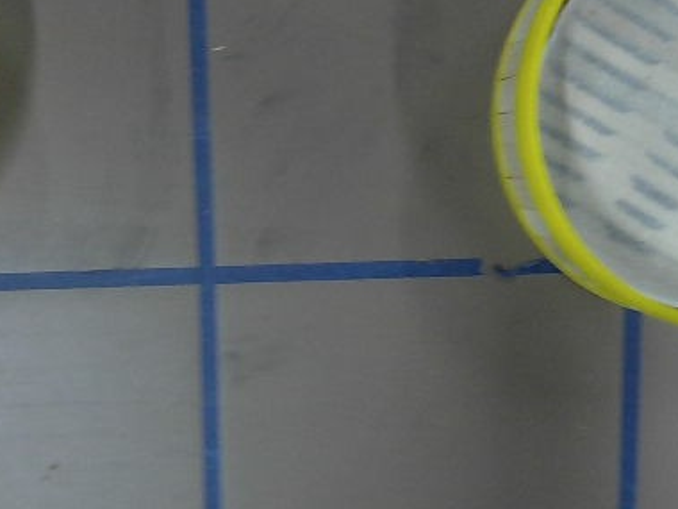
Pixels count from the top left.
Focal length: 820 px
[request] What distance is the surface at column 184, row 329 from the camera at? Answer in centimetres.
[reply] Around 46.6 cm.
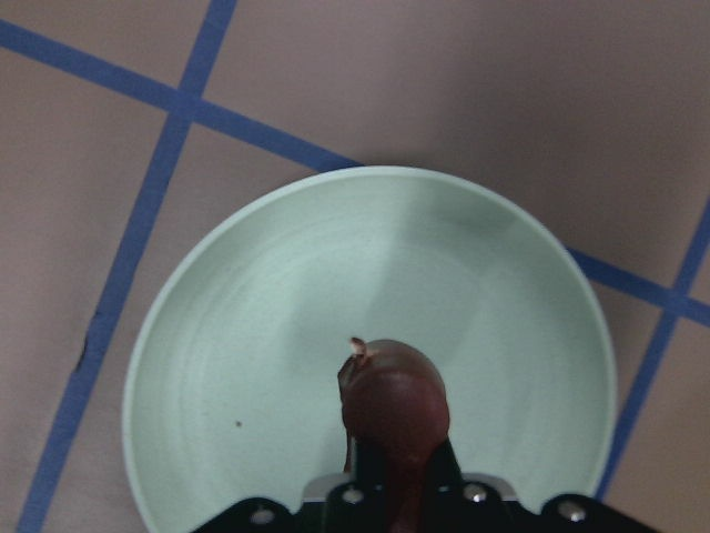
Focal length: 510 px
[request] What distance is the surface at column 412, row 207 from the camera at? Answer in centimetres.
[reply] Around 20.9 cm.
